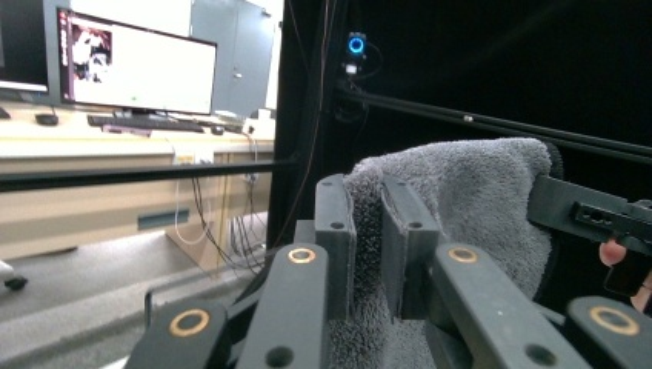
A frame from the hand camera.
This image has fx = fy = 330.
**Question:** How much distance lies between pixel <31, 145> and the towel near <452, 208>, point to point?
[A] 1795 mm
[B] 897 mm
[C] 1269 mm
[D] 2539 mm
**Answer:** [C]

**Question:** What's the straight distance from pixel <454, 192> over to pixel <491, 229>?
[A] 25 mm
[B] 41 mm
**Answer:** [B]

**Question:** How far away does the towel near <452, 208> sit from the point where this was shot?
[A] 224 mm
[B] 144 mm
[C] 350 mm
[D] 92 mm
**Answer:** [B]

